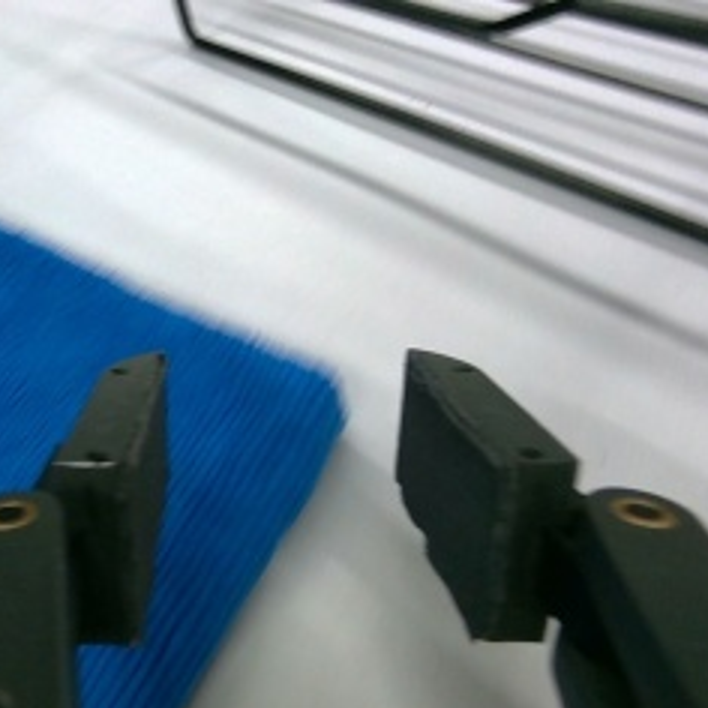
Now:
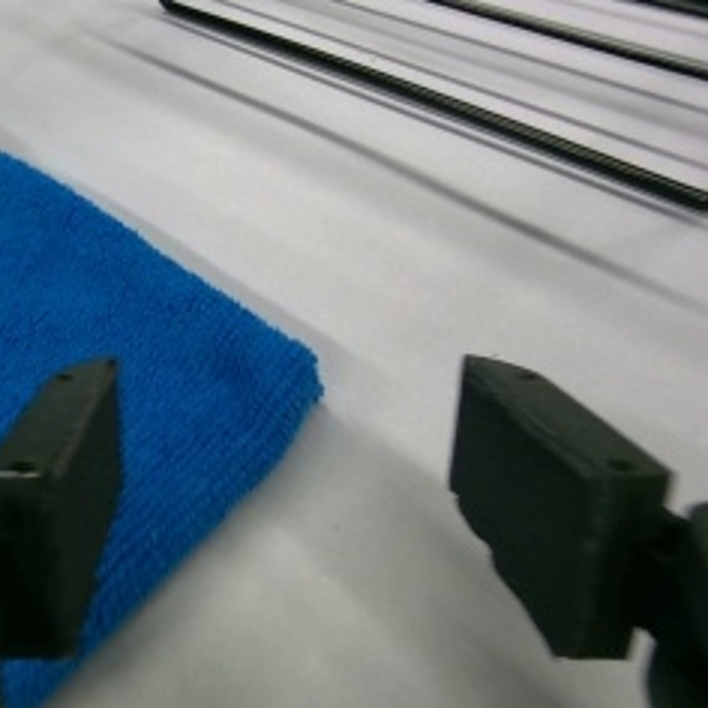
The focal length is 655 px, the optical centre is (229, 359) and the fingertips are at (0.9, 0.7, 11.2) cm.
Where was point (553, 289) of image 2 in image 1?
[658, 375]
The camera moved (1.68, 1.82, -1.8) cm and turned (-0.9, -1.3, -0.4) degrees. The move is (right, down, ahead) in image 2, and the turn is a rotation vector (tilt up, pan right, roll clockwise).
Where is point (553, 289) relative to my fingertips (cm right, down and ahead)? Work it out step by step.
In image 1: (658, 375)
Lens distortion: small
Corrected for the turn = (658, 375) rotated by (0.9, 1.3, 0.4) degrees = (679, 368)
Shift in x = 679 - 553 = 126 px
Pixels from centre = 679 - 229 = 450 px
Depth = (focal length * move right - pixels from centre * move ahead) / shift = (655 * 1.68 - 450 * (-1.8)) / 126 = (1100.4 - (-810)) / 126 = 1910.4 / 126 = 15.2 cm
Right of the camera = (x - centre x) * depth / focal length = (553 - 229) * 15.2 / 655 = 7.5 cm
Down from the camera = (y - centre y) * depth / focal length = (289 - 359) * 15.2 / 655 = -1.6 cm
From the fingertips = (right, down, depth) - fingertips = (7.5, -1.6, 15.2) - (0.9, 0.7, 11.2) = (6.6, -2.3, 4.0) cm
Would the fingertips close on that exact spot? no
